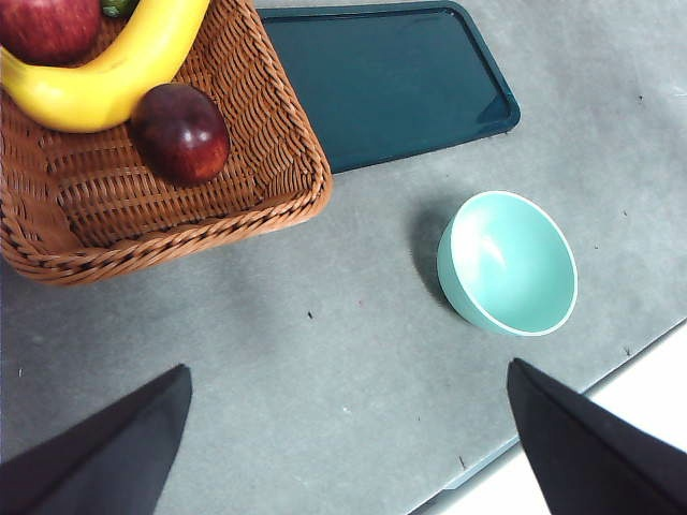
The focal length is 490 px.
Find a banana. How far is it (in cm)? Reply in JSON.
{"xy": [91, 97], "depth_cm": 29.8}
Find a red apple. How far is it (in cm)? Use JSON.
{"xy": [179, 134], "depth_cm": 30.1}
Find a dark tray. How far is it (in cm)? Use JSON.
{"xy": [394, 81], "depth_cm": 47.4}
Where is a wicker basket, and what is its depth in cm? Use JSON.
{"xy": [87, 217], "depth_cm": 31.9}
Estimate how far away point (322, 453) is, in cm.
33.3
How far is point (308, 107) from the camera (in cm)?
42.3
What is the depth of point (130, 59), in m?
0.319
